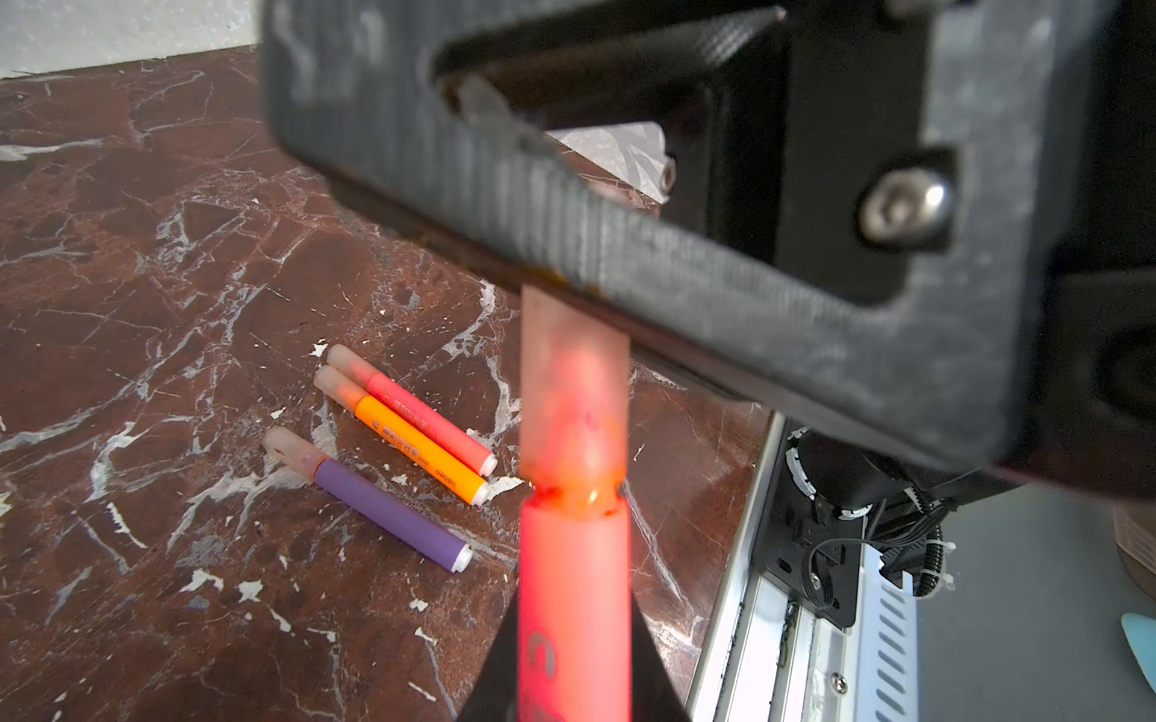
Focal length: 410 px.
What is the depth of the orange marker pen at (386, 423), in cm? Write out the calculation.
Real span ≈ 13.5 cm
Endpoints: (318, 371), (487, 500)
Span in the image = √((487 - 318)² + (500 - 371)²) = 213 px
Distance from the camera = focal length × real span / span in the image = 410 × 13.5 / 213 = 26.0 cm
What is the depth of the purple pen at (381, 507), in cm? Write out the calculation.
Real span ≈ 13.4 cm
Endpoints: (267, 434), (468, 563)
Span in the image = √((468 - 267)² + (563 - 434)²) = 239 px
Distance from the camera = focal length × real span / span in the image = 410 × 13.4 / 239 = 23.0 cm
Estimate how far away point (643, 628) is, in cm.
7.4
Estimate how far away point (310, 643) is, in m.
0.198
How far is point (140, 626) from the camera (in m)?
0.187
